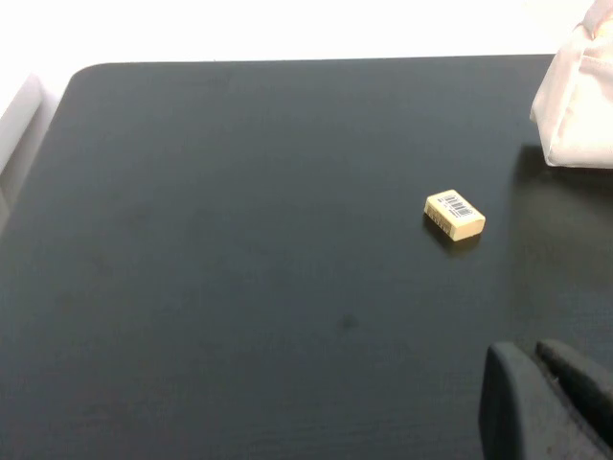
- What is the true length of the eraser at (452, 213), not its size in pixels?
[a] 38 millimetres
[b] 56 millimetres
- [a]
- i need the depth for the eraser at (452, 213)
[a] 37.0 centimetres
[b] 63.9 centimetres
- [a]
